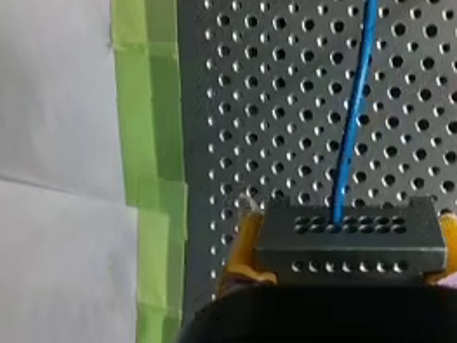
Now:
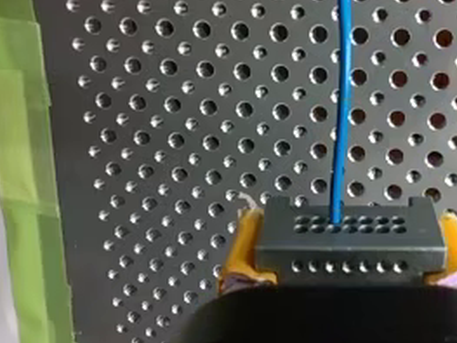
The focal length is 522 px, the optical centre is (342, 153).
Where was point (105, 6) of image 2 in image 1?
[236, 176]
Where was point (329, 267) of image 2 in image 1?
moved
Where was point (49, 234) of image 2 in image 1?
[171, 329]
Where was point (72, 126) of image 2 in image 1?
[200, 254]
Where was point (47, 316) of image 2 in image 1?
out of view
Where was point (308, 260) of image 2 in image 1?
on the gripper
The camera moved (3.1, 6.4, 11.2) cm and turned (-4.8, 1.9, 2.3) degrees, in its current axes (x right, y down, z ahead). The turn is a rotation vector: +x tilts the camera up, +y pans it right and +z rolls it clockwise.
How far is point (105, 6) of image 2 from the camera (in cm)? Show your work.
In image 1: (236, 176)
Lens distortion: small
Corrected for the turn = (236, 176) rotated by (4.8, -1.9, -2.3) degrees = (218, 137)
Parallax in y = 137 - 6 = 131 px
Pixels from centre = 137 - 153 = -16 px
Depth = (focal length · move down - pixels from centre · move ahead) / parallax = (522 · 6.4 - (-16) · 11.2) / 131 = (3340.8 - (-179.2)) / 131 = 3520 / 131 = 26.9 cm
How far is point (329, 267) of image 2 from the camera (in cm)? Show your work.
In image 1: it moved, so can't triangulate
Depth ≈ 10.3 cm
